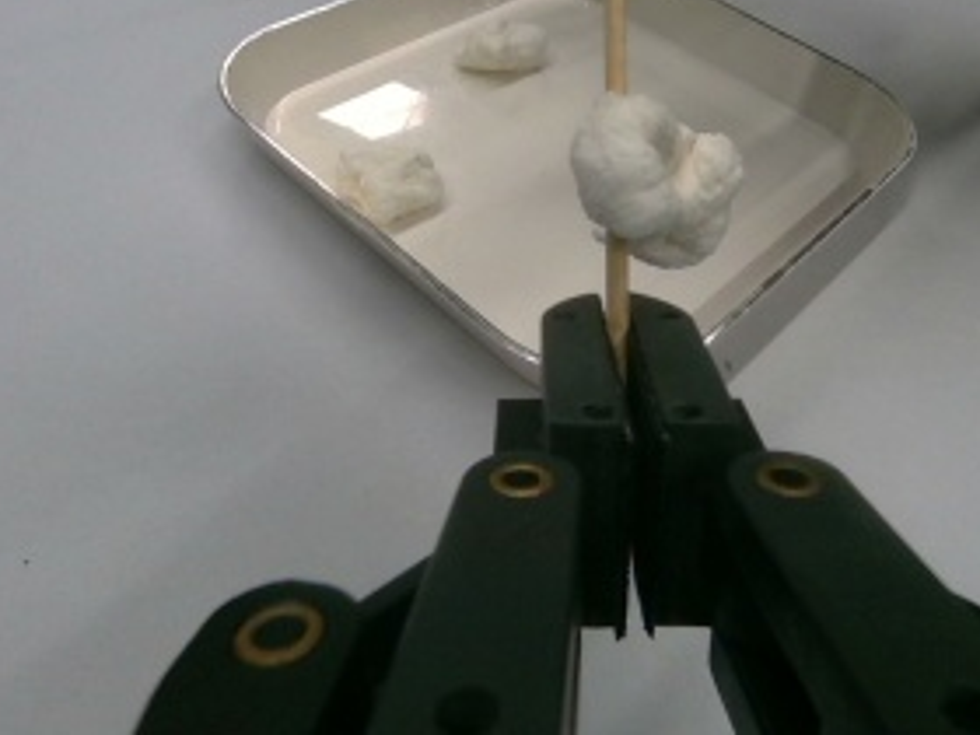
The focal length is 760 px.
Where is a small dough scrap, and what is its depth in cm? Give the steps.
Pixel: (502, 47)
Endpoints: (463, 45), (547, 45)
Size in the image = 547 − 463 = 84 px
True size ≈ 2.6 cm
Distance = focal length × true size / size in the image = 760 × 2.6 / 84 = 23.5 cm
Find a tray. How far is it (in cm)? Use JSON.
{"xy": [344, 78], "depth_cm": 22.7}
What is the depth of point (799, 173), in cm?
21.9
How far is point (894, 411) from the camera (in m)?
0.170
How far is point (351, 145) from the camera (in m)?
0.208
